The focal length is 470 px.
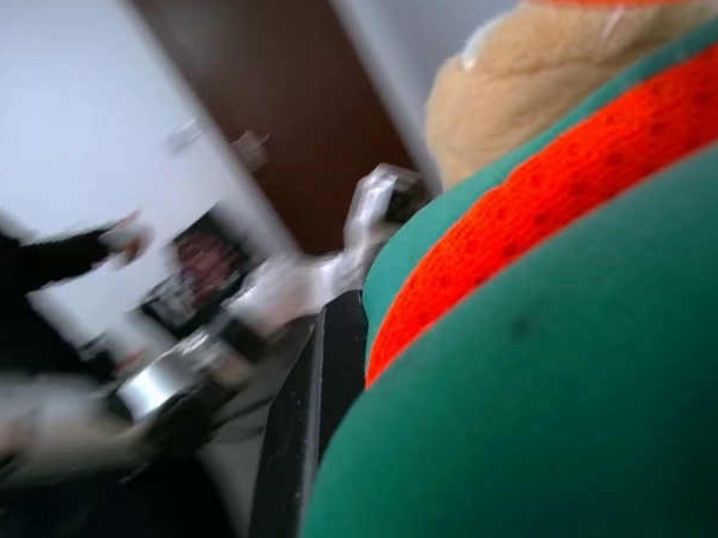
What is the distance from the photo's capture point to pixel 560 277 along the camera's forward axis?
0.206 ft

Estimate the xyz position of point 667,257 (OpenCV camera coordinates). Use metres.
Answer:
(0.037, -0.001, 0.056)

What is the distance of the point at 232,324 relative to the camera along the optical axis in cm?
47.6

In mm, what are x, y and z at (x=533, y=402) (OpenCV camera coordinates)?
(21, 16, 55)

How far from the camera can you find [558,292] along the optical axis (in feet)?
0.202

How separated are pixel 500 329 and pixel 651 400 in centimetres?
1.9

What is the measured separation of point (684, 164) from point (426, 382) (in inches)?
1.83

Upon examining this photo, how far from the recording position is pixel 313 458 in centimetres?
7.3

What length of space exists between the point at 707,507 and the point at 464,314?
3.5 cm

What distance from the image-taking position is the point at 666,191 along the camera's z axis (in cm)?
6.2

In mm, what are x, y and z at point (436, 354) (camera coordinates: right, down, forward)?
(11, 12, 64)

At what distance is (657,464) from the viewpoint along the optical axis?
0.180ft

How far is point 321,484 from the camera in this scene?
0.071 m

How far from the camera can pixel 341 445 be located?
69 mm

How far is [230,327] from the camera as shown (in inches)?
18.72

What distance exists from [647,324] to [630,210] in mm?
17

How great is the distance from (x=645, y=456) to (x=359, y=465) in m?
0.035
